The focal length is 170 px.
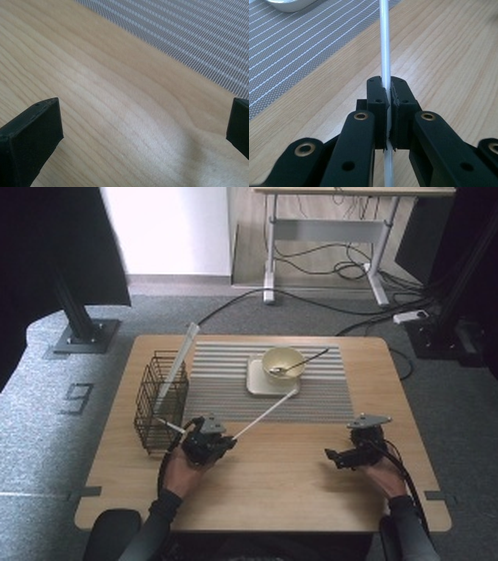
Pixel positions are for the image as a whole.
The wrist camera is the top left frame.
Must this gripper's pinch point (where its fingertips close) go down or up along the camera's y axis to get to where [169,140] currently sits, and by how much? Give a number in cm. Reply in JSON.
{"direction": "down", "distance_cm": 2.7}

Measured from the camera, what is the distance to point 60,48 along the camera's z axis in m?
0.158

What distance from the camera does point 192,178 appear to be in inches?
4.22

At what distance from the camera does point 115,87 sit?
5.45 inches

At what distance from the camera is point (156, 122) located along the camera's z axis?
0.125 metres

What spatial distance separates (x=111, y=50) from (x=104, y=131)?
74 millimetres

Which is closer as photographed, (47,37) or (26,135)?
(26,135)

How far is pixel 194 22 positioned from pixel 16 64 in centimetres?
17.6

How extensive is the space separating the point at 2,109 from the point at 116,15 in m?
0.135

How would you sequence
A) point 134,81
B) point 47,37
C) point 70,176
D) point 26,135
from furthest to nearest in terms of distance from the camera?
1. point 47,37
2. point 134,81
3. point 70,176
4. point 26,135

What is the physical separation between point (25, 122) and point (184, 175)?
3.85 inches

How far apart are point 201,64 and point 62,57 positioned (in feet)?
0.408

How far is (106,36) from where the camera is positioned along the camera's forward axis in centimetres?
16.4

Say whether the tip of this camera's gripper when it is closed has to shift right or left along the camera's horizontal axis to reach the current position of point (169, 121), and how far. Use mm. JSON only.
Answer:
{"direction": "right", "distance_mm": 21}

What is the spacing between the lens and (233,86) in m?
0.138

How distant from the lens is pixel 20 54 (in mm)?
154

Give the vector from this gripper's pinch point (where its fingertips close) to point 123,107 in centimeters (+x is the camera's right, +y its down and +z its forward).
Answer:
(-1.3, 0.4, 1.8)

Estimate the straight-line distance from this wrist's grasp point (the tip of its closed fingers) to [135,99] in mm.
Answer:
21

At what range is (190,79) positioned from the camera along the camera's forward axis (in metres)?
0.141

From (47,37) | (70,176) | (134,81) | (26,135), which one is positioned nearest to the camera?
(26,135)

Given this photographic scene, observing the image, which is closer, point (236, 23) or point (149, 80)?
point (149, 80)

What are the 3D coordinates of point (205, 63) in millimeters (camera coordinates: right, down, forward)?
(73, -27, 149)

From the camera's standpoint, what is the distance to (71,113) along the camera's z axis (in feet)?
0.420

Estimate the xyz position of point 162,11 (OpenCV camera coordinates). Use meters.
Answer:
(0.042, -0.088, 0.180)

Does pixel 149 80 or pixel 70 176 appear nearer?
pixel 70 176

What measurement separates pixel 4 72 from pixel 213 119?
6.88 inches

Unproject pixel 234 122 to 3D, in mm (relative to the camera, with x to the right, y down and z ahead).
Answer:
(52, 13, 78)
